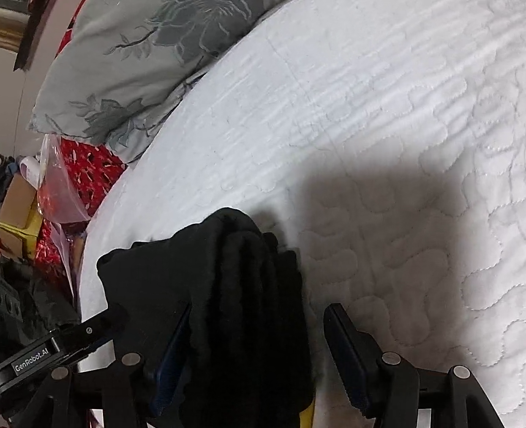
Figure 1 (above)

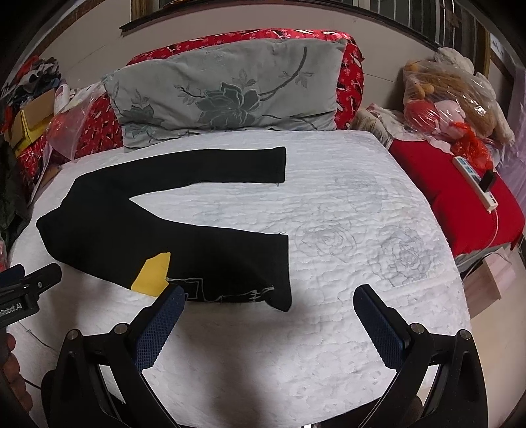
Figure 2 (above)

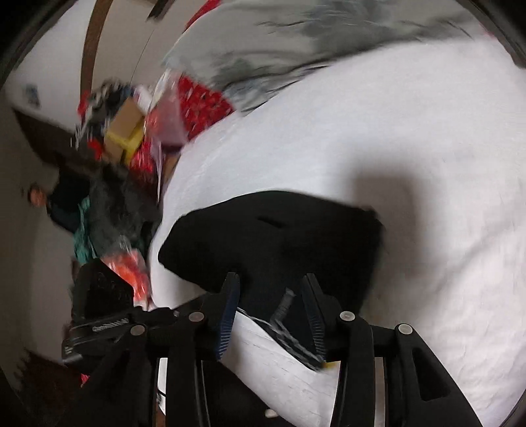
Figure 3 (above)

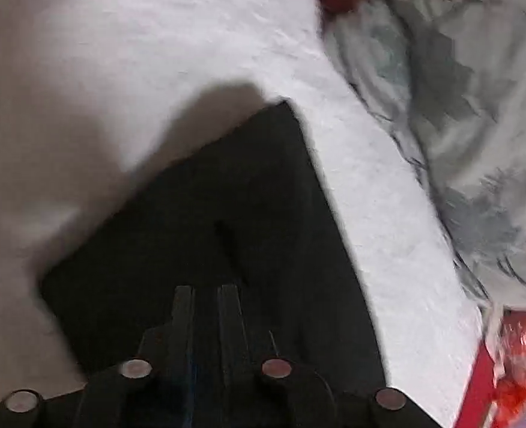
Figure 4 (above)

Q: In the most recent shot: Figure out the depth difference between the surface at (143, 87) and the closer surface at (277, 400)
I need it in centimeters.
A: 12.8
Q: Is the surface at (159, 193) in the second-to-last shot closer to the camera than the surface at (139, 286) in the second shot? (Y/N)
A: N
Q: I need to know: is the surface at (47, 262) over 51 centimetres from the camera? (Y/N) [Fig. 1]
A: Y
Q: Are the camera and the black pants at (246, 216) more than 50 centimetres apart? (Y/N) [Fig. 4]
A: N
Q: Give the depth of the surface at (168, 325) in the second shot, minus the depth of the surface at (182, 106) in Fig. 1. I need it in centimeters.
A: -28.0
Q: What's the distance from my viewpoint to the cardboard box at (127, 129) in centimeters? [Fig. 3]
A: 74.9
